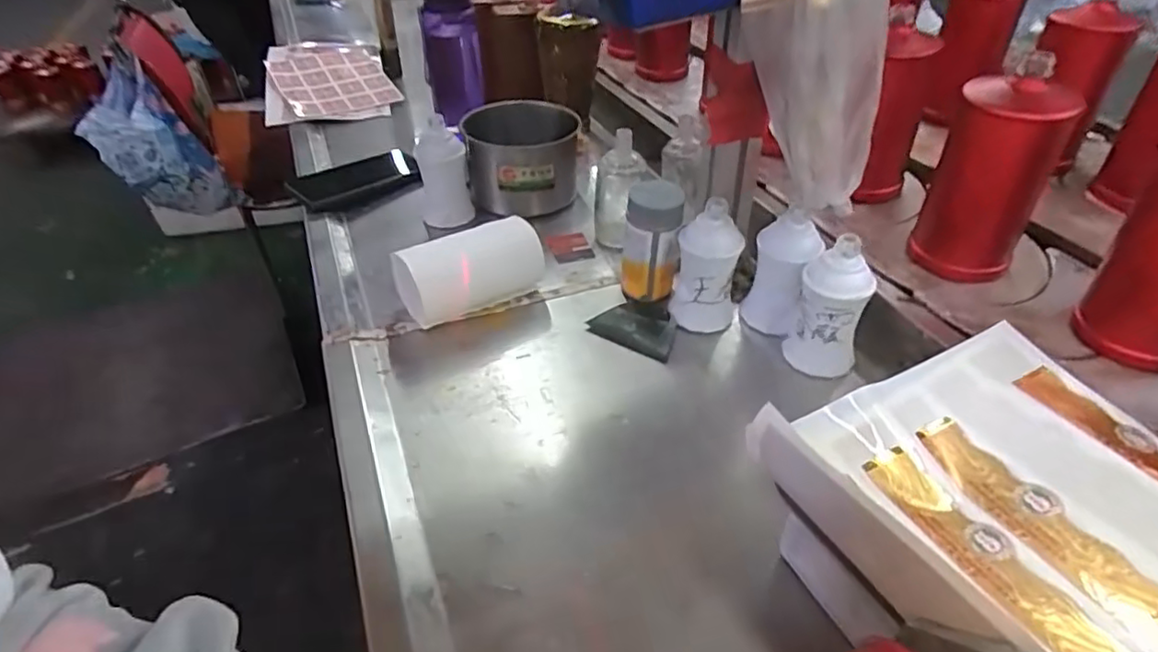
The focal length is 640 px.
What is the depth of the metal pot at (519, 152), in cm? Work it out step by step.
Opposite edges: (459, 129), (581, 129)
True span across the line of sight ≈ 14.8 cm
Span in pixels = 581 - 459 = 122 px
Depth = focal length * true span / span in pixels = 640 * 14.8 / 122 = 77.6 cm
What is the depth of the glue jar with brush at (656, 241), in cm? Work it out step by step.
Opposite edges: (658, 179), (645, 302)
True span across the line of sight ≈ 11.8 cm
Span in pixels = sqrt((658 - 645)^2 + (302 - 179)^2) = 124 px
Depth = focal length * true span / span in pixels = 640 * 11.8 / 124 = 60.9 cm
